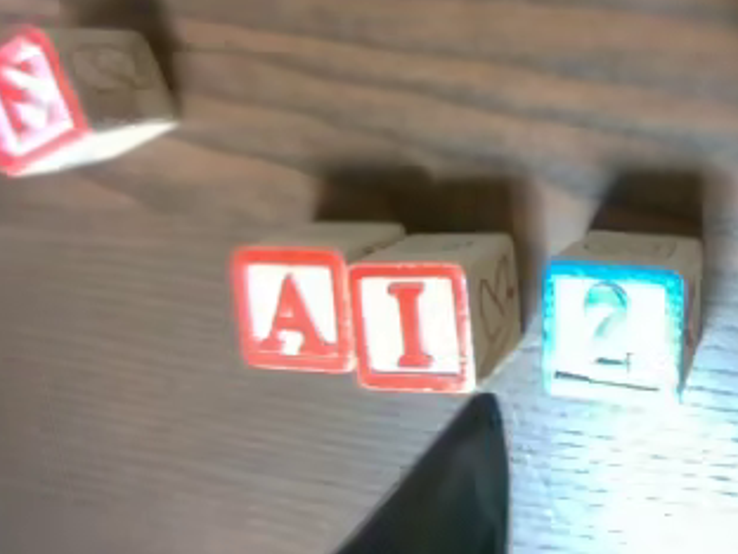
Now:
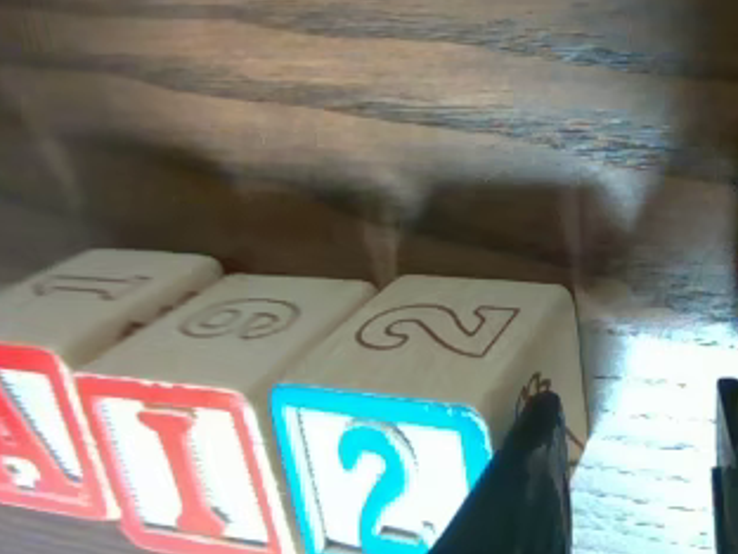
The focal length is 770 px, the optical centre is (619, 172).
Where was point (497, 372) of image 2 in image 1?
[677, 264]
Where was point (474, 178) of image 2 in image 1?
[649, 170]
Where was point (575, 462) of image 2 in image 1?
[690, 364]
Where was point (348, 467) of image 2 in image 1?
[586, 313]
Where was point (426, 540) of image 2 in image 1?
[632, 365]
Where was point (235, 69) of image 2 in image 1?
[504, 95]
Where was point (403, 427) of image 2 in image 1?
[627, 286]
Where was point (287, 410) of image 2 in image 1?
[551, 278]
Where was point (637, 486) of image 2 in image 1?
[725, 382]
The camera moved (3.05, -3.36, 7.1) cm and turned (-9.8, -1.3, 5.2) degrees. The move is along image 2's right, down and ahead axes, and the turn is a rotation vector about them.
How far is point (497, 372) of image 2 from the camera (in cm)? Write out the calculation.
Same point in image 1: (677, 264)
Lens distortion: small
Corrected for the turn = (677, 264) rotated by (9.8, 1.3, -5.2) degrees = (696, 126)
Parallax in y = 126 - 372 = -246 px
Pixels from centre = 126 - 172 = -46 px
Depth = (focal length * move down - pixels from centre * move ahead) / parallax = (770 * (-3.36) - (-46) * 7.1) / (-246) = (-2587.2 - (-326.6)) / (-246) = -2260.6 / (-246) = 9.2 cm
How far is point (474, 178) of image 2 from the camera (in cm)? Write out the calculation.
Same point in image 1: (649, 170)
Lens distortion: small
Corrected for the turn = (649, 170) rotated by (9.8, 1.3, -5.2) degrees = (661, 33)
Parallax in x = 661 - 474 = 187 px
Pixels from centre = 661 - 619 = 42 px
Depth = (focal length * move right - pixels from centre * move ahead) / parallax = (770 * 3.05 - 42 * 7.1) / 187 = (2348.5 - 298.2) / 187 = 2050.3 / 187 = 11.0 cm
